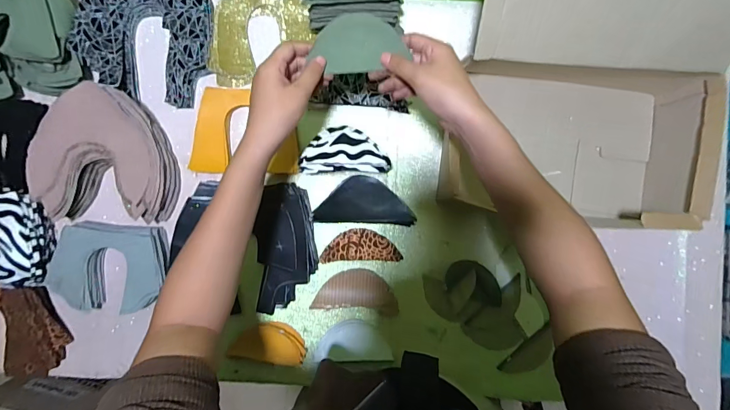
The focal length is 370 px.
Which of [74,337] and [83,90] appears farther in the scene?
[74,337]

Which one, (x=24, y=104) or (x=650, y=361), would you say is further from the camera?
(x=24, y=104)

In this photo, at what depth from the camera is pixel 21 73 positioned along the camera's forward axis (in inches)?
20.34

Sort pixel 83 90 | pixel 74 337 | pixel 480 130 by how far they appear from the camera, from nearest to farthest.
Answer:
1. pixel 480 130
2. pixel 83 90
3. pixel 74 337

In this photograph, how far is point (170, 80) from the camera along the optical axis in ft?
1.80

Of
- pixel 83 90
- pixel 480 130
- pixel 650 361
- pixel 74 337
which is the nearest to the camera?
pixel 650 361

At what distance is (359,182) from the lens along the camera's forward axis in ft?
1.76

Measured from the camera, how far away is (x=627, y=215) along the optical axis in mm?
556

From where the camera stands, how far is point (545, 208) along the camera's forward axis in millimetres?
336

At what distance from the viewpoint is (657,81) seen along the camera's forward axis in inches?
20.85

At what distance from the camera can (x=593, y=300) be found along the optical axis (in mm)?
309

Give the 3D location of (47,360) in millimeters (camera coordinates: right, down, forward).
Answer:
(-466, 229, 545)

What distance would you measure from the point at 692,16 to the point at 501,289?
407mm

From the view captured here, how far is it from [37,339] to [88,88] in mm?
366

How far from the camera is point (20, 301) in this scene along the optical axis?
530 mm

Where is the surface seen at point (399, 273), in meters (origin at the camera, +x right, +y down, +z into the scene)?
(0.053, 0.106, 0.567)

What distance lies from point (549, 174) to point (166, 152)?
0.58 metres

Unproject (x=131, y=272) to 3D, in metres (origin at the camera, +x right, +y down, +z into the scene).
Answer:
(-0.331, 0.097, 0.527)

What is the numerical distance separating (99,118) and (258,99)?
0.30 metres

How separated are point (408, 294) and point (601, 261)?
0.948 ft

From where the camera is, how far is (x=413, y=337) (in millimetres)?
558

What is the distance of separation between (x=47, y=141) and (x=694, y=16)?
2.726 feet

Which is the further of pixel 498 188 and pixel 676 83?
pixel 676 83
